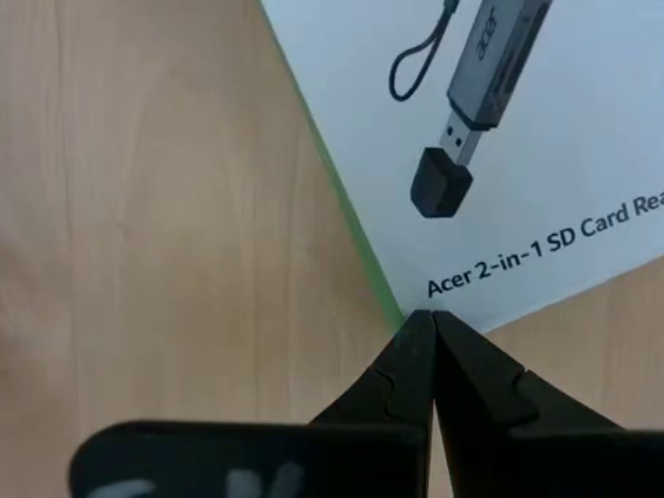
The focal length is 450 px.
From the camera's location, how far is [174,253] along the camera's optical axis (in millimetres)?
114

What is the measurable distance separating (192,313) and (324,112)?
0.194 feet

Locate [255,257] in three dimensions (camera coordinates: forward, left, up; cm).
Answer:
(11.3, 1.9, -0.2)

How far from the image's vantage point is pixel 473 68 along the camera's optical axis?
8.8 centimetres

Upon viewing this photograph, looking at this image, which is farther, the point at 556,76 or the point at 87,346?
the point at 87,346

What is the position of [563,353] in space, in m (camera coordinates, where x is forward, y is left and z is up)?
(0.109, -0.060, -0.027)

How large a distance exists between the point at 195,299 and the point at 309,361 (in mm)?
32

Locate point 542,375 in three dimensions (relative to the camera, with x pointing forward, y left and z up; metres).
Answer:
(0.111, -0.055, -0.033)

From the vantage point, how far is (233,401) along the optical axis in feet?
0.384

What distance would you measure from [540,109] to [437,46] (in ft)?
0.082

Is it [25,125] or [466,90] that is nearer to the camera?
[466,90]

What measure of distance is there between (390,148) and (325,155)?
0.016 m

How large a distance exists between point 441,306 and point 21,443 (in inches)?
4.44

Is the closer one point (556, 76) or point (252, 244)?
point (556, 76)

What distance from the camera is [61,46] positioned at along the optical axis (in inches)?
4.37

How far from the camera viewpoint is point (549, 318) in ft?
0.353

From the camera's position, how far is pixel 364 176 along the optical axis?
0.097 metres

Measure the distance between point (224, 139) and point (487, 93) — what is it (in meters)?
0.061

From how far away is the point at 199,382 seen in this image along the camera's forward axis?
0.117 meters

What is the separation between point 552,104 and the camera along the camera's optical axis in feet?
0.292

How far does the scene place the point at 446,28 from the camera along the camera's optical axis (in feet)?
0.288
